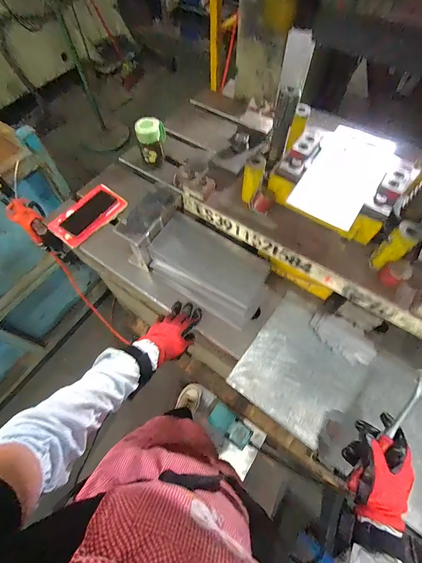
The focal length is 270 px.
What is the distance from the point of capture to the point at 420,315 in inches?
18.43

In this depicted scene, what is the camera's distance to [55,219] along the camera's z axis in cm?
75.9

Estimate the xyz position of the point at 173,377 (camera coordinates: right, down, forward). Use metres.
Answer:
(-0.181, 0.464, 1.299)

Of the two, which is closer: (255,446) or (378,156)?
(378,156)

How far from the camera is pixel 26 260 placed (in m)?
1.110

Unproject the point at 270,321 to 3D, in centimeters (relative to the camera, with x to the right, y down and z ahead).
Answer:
(13.7, 9.2, 61.7)

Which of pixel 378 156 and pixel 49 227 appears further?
pixel 49 227

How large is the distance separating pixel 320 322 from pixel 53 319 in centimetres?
136.3

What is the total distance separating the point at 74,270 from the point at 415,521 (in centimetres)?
149.0

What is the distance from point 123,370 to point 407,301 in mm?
527

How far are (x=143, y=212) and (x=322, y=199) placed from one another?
1.229 feet

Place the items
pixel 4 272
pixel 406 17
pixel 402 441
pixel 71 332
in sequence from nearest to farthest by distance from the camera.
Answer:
pixel 402 441
pixel 406 17
pixel 4 272
pixel 71 332

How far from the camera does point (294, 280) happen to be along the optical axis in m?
0.620

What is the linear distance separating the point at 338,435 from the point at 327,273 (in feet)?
1.021

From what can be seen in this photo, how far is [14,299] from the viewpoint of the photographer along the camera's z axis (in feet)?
3.695

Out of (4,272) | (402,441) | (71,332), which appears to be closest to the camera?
(402,441)

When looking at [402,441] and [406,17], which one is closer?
[402,441]

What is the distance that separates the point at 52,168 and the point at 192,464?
1.038m

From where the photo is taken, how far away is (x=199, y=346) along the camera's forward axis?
1.318 metres

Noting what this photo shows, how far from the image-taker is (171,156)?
848mm

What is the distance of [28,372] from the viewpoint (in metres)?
1.443

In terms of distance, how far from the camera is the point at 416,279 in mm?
514

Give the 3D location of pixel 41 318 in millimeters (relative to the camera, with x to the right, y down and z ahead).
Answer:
(-842, 182, 1337)
